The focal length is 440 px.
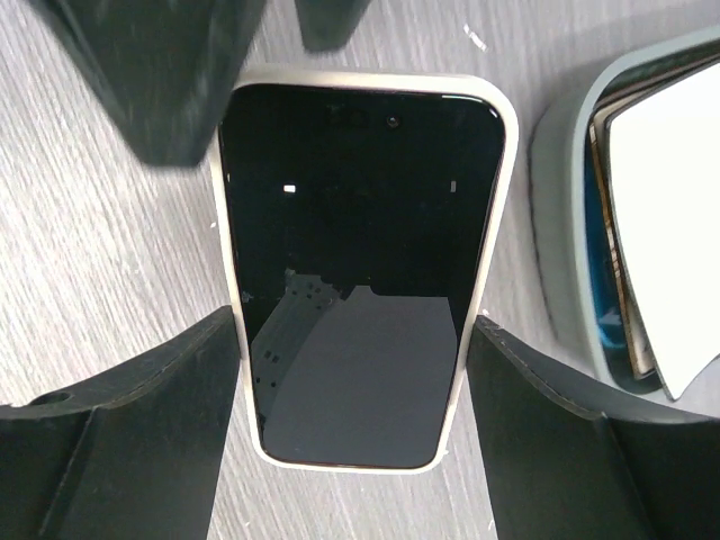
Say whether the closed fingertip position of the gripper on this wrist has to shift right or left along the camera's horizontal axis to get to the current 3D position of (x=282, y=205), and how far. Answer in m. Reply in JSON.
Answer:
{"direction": "left", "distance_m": 0.018}

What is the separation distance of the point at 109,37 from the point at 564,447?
10.2 centimetres

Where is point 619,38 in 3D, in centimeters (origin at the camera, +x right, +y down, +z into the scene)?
(20.2, -18.1, 34.2)

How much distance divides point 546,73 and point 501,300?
0.567 feet

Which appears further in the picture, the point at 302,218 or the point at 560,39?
the point at 560,39

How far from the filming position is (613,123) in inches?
10.62

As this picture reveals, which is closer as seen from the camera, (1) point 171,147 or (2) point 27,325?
(1) point 171,147

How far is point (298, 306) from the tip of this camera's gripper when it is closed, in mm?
22

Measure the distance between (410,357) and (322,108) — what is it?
0.083 metres

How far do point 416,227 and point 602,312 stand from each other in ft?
0.918

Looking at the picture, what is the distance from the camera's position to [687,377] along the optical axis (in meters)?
0.326

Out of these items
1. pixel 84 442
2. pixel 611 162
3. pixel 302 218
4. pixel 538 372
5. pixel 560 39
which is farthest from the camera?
pixel 560 39

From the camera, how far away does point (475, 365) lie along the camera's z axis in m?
0.133

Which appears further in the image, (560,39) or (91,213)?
(560,39)

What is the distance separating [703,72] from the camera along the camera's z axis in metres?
0.300

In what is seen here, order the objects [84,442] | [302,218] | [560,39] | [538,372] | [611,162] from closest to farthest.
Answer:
[84,442]
[538,372]
[302,218]
[611,162]
[560,39]

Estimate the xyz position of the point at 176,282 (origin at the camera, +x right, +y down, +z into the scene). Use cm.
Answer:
(-10.8, 0.8, 25.6)

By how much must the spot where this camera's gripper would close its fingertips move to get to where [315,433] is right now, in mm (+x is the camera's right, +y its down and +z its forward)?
(-15, 45, 19)

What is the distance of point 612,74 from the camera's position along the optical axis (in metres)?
0.266

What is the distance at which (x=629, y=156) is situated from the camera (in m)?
0.283

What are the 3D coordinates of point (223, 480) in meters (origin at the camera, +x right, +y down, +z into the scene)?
(-0.091, 0.139, 0.287)

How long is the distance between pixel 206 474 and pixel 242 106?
9.2 cm

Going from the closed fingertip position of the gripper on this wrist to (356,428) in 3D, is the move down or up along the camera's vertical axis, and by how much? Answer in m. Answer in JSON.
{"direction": "down", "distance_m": 0.041}

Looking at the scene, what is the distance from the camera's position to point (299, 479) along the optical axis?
308 mm

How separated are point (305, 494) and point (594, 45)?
0.398 m

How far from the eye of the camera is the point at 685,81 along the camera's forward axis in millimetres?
295

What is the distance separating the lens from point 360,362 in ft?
0.485
